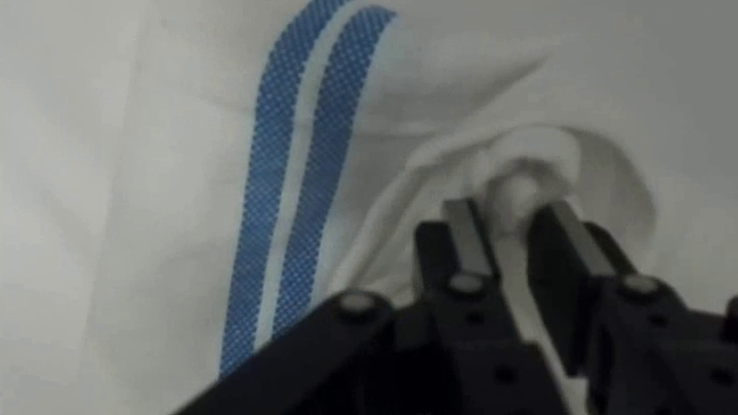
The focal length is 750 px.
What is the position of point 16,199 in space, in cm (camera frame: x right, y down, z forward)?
(-11.9, -0.3, 25.5)

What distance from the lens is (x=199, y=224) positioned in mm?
215

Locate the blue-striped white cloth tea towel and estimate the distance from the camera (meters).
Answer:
[186, 148], 0.208 meters

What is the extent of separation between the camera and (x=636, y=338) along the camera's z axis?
119mm

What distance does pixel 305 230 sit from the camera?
21.1cm

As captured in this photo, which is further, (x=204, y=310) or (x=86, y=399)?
(x=86, y=399)

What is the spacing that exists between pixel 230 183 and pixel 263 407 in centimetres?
11.8

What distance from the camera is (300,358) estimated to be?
0.11m

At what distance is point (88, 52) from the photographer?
0.23 metres

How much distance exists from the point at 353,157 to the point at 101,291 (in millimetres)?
92

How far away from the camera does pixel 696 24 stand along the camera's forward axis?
0.643ft

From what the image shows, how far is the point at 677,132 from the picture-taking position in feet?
0.68

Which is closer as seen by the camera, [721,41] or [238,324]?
[721,41]

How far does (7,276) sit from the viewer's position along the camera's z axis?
0.27m

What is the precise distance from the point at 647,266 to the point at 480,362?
0.11m

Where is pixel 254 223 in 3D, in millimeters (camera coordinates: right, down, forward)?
(-32, 5, 212)

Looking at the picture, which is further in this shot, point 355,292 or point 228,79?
point 228,79

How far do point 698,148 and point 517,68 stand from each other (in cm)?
5.7
